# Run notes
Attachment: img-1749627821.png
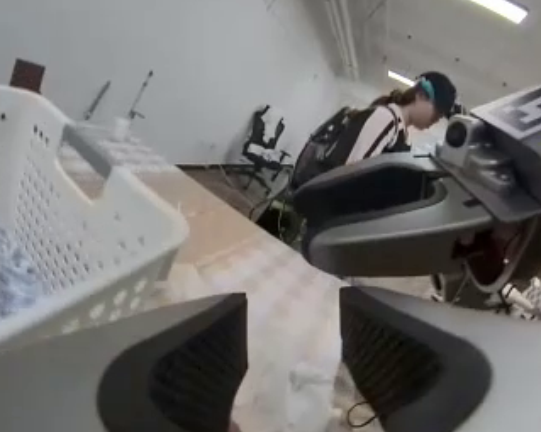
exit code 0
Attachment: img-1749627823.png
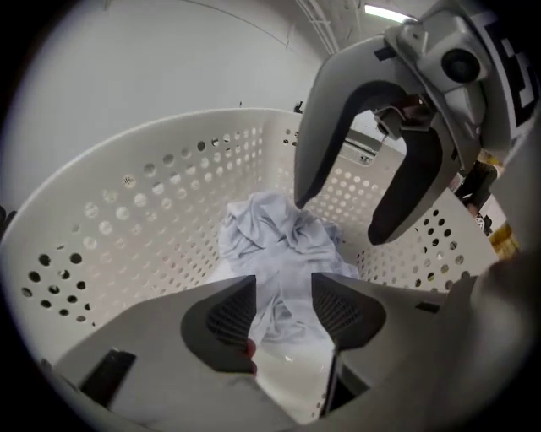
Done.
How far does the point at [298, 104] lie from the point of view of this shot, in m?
2.61 m
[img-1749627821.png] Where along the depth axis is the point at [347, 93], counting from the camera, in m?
5.28 m
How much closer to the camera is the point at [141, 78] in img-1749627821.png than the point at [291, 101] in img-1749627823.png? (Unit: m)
0.67 m
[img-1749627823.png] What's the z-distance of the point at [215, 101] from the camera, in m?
1.11 m
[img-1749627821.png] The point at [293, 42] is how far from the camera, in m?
3.06 m
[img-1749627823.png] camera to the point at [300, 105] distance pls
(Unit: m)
2.58 m
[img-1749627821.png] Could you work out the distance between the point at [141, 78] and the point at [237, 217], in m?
1.65 m
